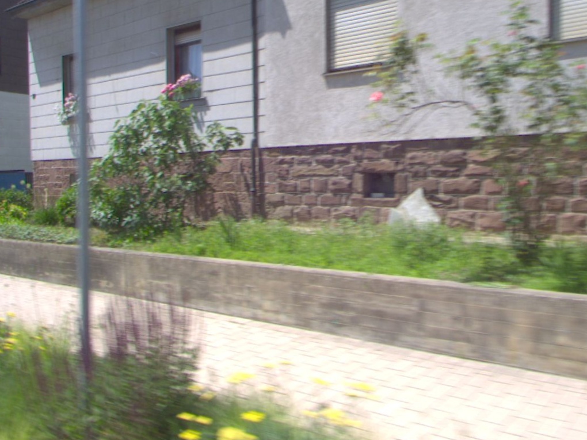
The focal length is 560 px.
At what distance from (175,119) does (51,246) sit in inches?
104

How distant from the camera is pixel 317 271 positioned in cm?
561

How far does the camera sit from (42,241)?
30.6 feet

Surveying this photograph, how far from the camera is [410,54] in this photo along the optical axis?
16.0 ft

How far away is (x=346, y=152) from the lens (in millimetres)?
8484

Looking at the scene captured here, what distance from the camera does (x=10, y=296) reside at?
794 centimetres

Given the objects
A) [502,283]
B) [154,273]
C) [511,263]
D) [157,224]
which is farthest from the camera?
[157,224]

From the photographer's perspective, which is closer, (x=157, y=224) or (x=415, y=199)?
(x=415, y=199)

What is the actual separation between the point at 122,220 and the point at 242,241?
3.94 meters

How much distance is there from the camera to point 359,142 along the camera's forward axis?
8.30 meters

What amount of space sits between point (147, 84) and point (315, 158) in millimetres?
4650

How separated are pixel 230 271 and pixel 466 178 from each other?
3273 millimetres

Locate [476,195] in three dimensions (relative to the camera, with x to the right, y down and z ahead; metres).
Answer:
(2.38, -0.31, 7.16)

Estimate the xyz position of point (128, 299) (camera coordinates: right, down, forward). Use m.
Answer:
(-2.09, 0.97, 7.41)

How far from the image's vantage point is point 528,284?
449 centimetres

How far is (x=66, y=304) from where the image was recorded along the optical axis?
7354mm

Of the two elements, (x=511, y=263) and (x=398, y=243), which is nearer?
(x=511, y=263)

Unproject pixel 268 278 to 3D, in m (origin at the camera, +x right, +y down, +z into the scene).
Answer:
(-0.25, 0.58, 5.92)

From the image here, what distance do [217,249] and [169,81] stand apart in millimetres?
5524

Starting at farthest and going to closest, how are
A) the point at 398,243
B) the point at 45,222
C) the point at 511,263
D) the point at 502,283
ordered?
the point at 45,222, the point at 398,243, the point at 511,263, the point at 502,283

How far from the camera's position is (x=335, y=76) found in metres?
8.50

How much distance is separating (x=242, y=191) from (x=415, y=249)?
16.3ft
